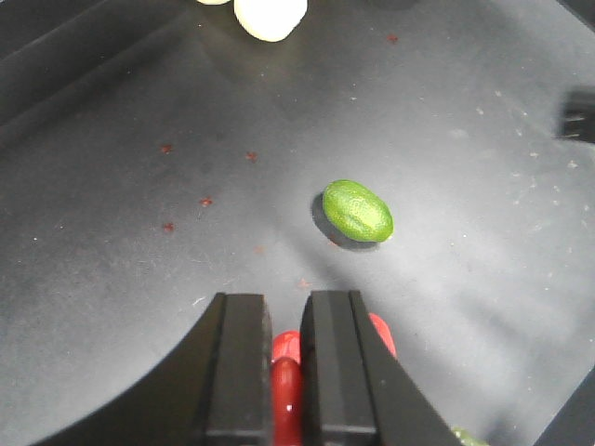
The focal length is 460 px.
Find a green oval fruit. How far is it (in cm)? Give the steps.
Pixel: (351, 206)
Endpoints: (326, 187), (387, 237)
Apparent span = √((387 - 326)² + (237 - 187)²) = 79 px
Real span ≈ 8.1 cm
Distance from the camera = focal length × real span / apparent span = 460 × 8.1 / 79 = 47.2 cm
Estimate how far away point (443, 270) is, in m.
0.499
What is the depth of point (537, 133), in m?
0.567
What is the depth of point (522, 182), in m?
0.543
